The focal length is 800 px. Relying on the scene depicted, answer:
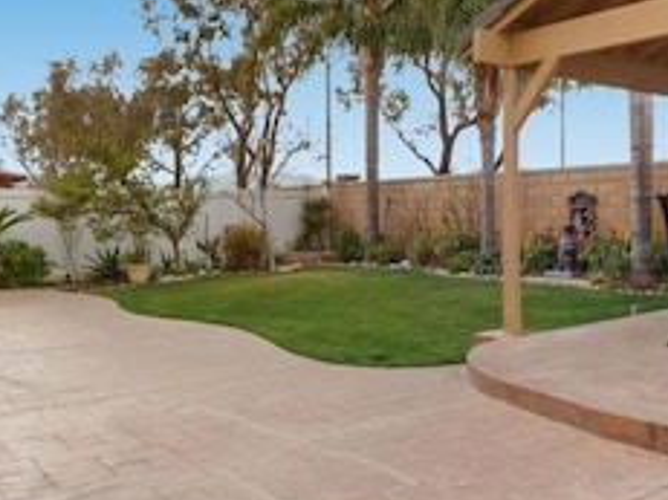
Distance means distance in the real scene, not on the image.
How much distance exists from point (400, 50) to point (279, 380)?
10.6 metres

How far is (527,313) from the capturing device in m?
8.64

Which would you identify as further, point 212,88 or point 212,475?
point 212,88

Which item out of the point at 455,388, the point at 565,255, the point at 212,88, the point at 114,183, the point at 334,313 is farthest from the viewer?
the point at 212,88

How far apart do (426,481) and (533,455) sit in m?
0.62

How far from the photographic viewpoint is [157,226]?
15.8 m

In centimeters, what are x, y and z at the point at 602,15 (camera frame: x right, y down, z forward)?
(195, -171, 546)

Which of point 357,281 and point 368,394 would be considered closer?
point 368,394

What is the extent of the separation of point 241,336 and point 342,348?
1540 millimetres

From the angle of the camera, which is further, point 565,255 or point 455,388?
point 565,255

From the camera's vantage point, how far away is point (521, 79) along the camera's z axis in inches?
269

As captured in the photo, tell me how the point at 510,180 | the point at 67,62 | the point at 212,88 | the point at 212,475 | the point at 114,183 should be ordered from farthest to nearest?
the point at 67,62, the point at 212,88, the point at 114,183, the point at 510,180, the point at 212,475

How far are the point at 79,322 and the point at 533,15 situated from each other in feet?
22.3

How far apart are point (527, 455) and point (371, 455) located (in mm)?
787

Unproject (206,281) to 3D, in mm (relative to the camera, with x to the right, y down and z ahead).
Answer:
(-2085, 533, 14943)

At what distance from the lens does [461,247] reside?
1472cm

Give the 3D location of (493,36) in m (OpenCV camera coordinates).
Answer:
(1.29, -1.73, 6.23)

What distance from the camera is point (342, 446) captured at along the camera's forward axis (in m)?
4.30

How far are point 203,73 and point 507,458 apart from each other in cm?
1970

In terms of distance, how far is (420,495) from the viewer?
11.5 ft

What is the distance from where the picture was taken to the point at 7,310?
12.1 metres

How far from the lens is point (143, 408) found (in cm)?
555

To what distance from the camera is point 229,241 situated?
16.8 metres
